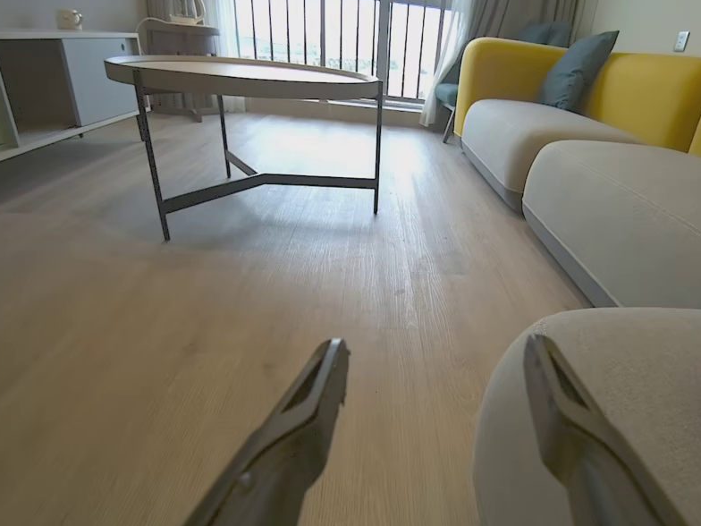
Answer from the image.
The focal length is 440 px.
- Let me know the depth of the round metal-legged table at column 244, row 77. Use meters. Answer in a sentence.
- The z-distance from the camera to the round metal-legged table at column 244, row 77 is 1.19 m.
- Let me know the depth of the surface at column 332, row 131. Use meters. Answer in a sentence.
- The z-distance from the camera to the surface at column 332, row 131 is 3.15 m.
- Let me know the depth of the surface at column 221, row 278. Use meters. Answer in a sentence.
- The z-distance from the camera to the surface at column 221, row 278 is 1.22 m.
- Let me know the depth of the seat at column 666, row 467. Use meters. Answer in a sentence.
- The z-distance from the camera to the seat at column 666, row 467 is 0.24 m.
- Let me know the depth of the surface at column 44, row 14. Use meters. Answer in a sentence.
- The z-distance from the camera to the surface at column 44, row 14 is 2.29 m.
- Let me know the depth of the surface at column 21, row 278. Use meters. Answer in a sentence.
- The z-distance from the camera to the surface at column 21, row 278 is 1.21 m.
